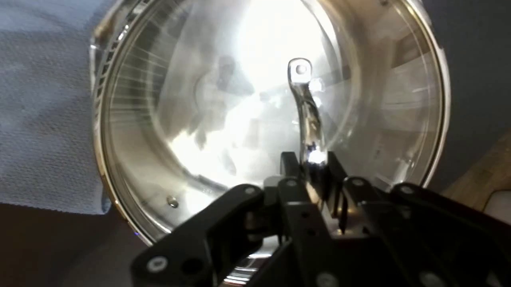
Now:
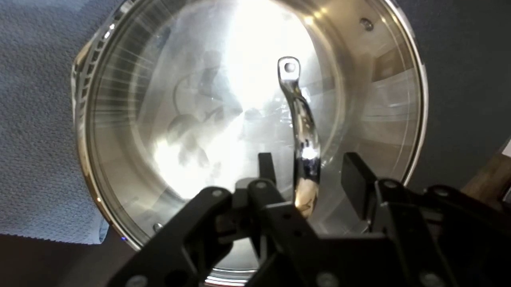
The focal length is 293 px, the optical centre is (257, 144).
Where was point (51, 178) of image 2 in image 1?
[54, 151]
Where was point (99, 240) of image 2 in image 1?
[102, 210]
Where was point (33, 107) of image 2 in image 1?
[33, 82]
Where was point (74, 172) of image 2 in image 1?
[76, 143]
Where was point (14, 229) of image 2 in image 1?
[24, 200]
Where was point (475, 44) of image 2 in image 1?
out of view
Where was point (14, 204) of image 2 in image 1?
[23, 176]
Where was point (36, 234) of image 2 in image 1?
[44, 205]
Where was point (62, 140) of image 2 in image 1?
[61, 113]
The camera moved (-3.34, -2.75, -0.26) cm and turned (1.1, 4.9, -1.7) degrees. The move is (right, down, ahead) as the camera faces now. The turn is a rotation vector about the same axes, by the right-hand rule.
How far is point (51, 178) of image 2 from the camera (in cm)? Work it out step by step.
In image 1: (54, 151)
Lens distortion: small
Without the rotation = (54, 151) rotated by (-1.1, -4.9, 1.7) degrees = (14, 150)
Shift in x = 14 - 51 = -37 px
Pixels from centre = 14 - 257 = -243 px
Depth = (focal length · move right - pixels from centre · move ahead) / shift = (293 · (-3.34) - (-243) · (-0.26)) / (-37) = (-978.62 - 63.18) / (-37) = -1041.8 / (-37) = 28.2 cm
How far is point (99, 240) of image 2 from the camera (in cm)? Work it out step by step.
In image 1: (102, 210)
Lens distortion: small
Without the rotation = (102, 210) rotated by (-1.1, -4.9, 1.7) degrees = (65, 214)
Shift in x = 65 - 99 = -34 px
Pixels from centre = 65 - 257 = -192 px
Depth = (focal length · move right - pixels from centre · move ahead) / shift = (293 · (-3.34) - (-192) · (-0.26)) / (-34) = (-978.62 - 49.92) / (-34) = -1028.54 / (-34) = 30.3 cm
